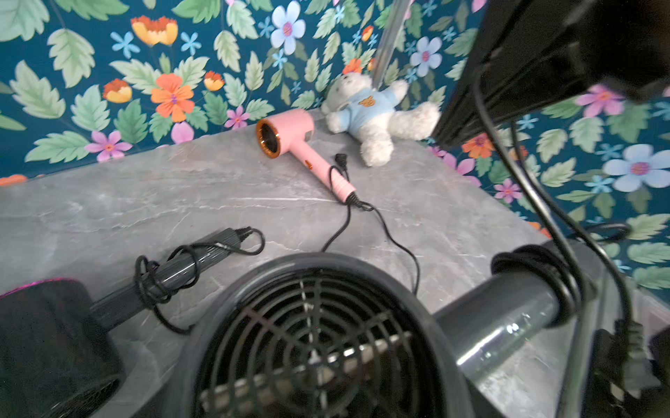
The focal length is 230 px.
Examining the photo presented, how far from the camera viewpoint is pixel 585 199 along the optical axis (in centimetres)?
53.1

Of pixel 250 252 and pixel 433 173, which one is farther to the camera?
pixel 433 173

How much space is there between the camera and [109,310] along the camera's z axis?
0.237 meters

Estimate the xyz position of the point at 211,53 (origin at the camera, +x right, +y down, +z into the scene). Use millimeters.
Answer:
(-207, -272, 433)

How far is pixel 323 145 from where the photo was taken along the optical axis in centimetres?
57.4

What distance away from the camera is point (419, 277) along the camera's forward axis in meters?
0.398

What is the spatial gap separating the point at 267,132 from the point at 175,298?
324mm

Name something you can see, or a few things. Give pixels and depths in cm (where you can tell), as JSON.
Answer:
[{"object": "hair dryer", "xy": [314, 326]}, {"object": "pink dryer", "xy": [290, 133], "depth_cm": 47.3}]

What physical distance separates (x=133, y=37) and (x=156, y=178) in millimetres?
199

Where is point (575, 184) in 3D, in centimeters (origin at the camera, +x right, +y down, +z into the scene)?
(57.5, -5.6, 53.4)

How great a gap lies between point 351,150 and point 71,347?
0.544 meters

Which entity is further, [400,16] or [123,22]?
[400,16]

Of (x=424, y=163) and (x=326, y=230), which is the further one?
(x=424, y=163)

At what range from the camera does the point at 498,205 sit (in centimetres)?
59.3

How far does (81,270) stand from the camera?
289 millimetres

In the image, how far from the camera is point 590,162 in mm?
503

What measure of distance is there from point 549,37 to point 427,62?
664 mm

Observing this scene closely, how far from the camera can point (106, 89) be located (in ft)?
1.198
